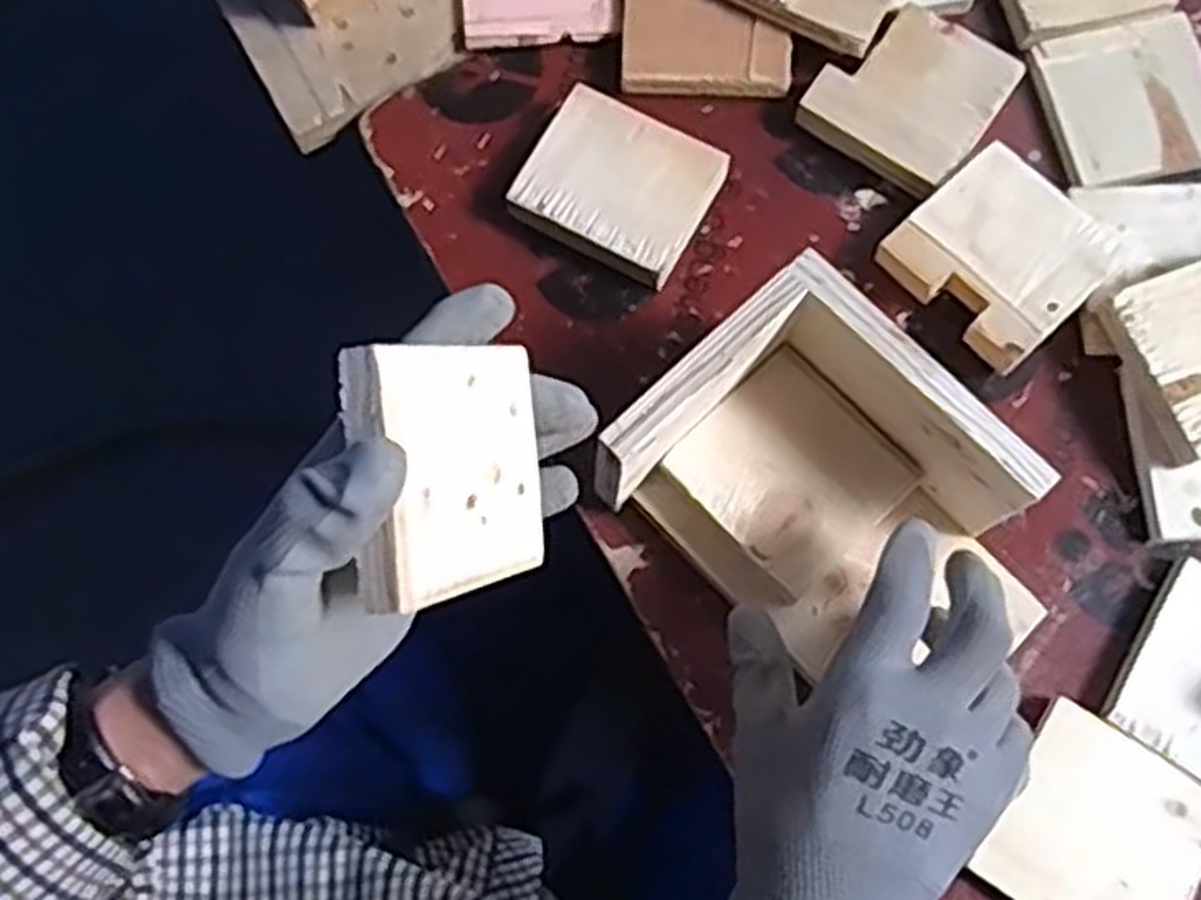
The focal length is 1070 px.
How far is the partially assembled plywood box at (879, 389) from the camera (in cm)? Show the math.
Endpoints: (598, 475), (1059, 475)
Real size: about 20.9 cm
Size in the image = 1059 - 598 = 461 px
Distance = focal length * real size / size in the image = 1070 * 20.9 / 461 = 48.5 cm
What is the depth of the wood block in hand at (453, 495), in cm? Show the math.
Endpoints: (412, 345), (412, 614)
Real size: about 9.2 cm
Size in the image = 614 - 345 = 269 px
Distance = focal length * real size / size in the image = 1070 * 9.2 / 269 = 36.6 cm
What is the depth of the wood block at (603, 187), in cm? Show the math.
Endpoints: (534, 145), (698, 229)
Real size: about 9.6 cm
Size in the image = sqrt((698 - 534)^2 + (229 - 145)^2) = 184 px
Distance = focal length * real size / size in the image = 1070 * 9.6 / 184 = 55.8 cm
